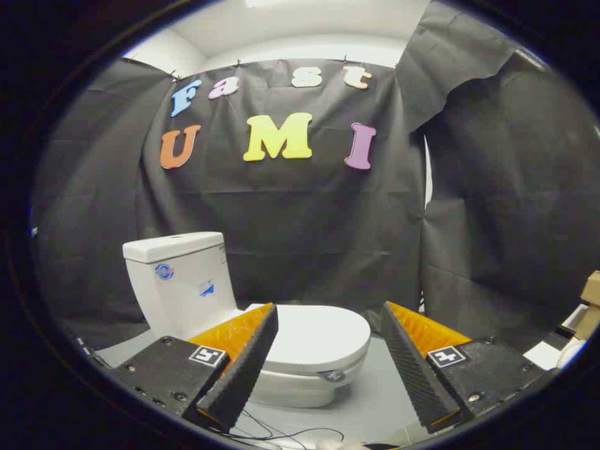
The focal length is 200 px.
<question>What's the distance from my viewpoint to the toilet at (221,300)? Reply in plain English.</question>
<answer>The distance between the camera and the toilet at (221,300) comes out to 0.641 metres.</answer>
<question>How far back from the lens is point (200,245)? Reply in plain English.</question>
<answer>The estimated depth of point (200,245) from the camera is 0.569 metres.</answer>
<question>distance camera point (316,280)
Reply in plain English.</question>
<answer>Point (316,280) lies at roughly 1.179 metres from the camera.</answer>
